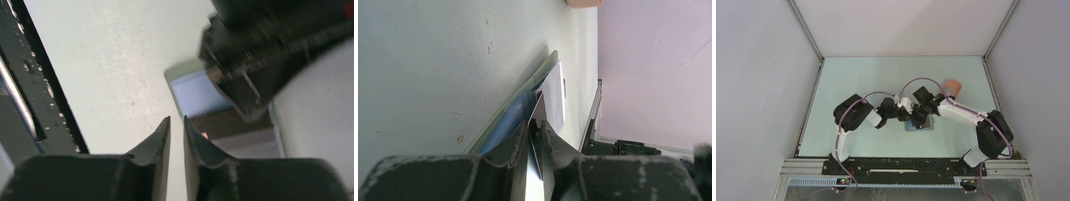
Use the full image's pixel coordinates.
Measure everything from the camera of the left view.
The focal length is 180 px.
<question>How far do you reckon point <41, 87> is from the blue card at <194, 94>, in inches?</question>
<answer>Just about 7.7 inches.</answer>
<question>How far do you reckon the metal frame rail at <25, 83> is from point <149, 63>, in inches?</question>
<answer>Just about 6.6 inches.</answer>
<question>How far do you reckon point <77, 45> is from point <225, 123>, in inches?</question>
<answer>Just about 7.5 inches.</answer>
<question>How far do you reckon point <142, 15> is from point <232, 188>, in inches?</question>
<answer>Just about 7.5 inches.</answer>
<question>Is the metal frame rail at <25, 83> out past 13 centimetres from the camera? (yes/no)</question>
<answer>Yes.</answer>
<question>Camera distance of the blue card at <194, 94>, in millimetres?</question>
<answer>199 millimetres.</answer>
